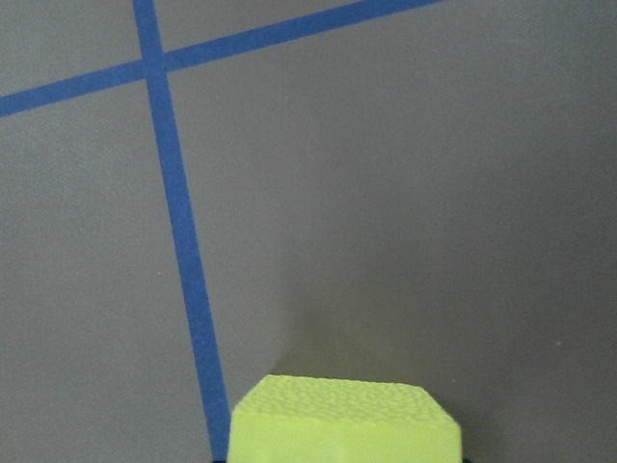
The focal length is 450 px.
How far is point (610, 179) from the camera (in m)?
0.185
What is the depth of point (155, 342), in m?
0.193
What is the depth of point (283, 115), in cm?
20.0
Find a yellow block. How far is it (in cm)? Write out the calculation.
Position in the image: (294, 419)
Opposite edges: (232, 419), (452, 419)
Apparent size = 452 - 232 = 220 px
Real size ≈ 6.2 cm
Distance = focal length · real size / apparent size = 450 · 6.2 / 220 = 12.7 cm
